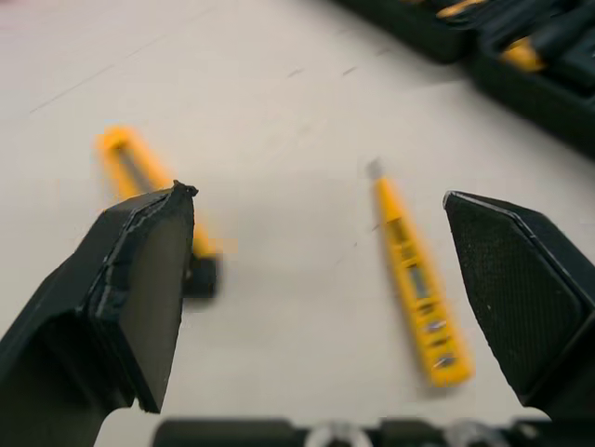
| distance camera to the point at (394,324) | 17 centimeters. |
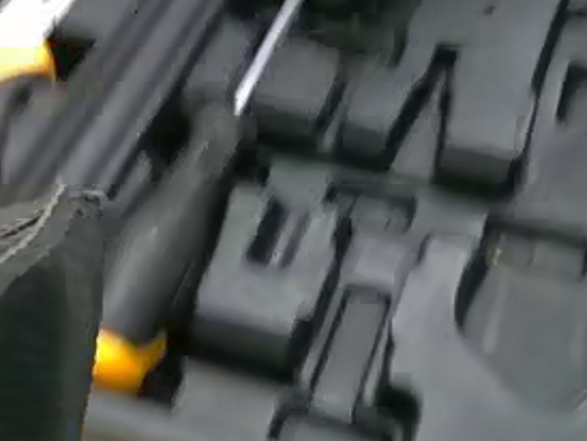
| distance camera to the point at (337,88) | 24 centimeters. |
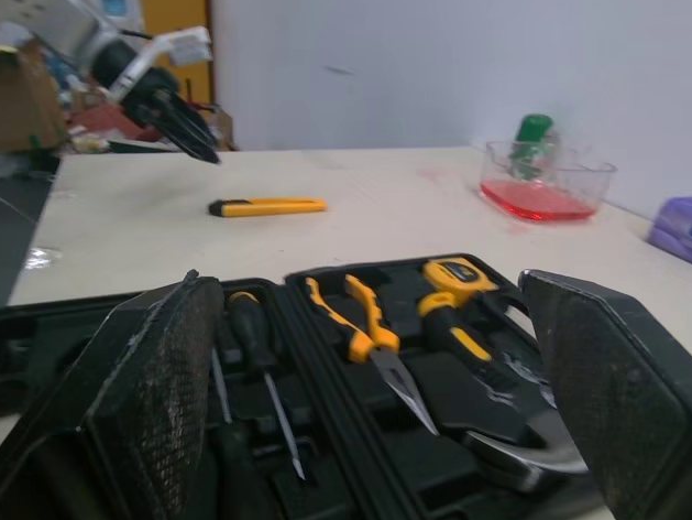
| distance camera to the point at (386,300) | 34 centimeters. |
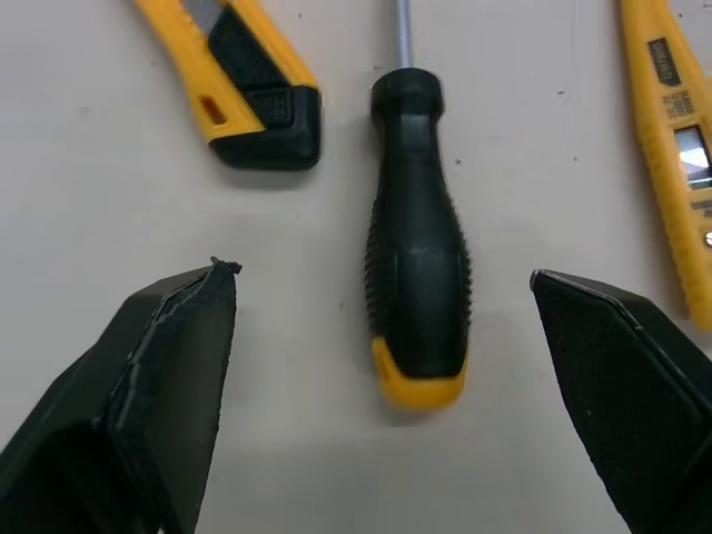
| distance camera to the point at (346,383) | 12 centimeters. |
